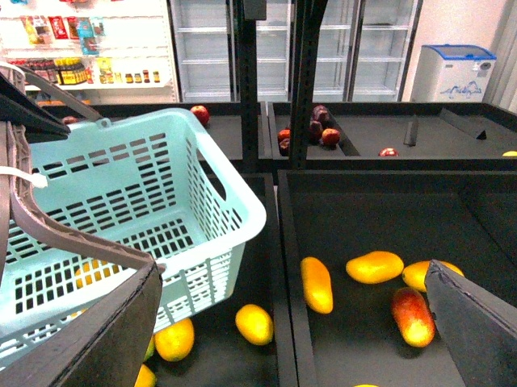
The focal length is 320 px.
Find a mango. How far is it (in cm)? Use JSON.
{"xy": [412, 317], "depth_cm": 55.9}
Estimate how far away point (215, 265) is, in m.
0.359
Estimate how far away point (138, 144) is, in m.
0.499
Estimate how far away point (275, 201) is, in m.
0.865
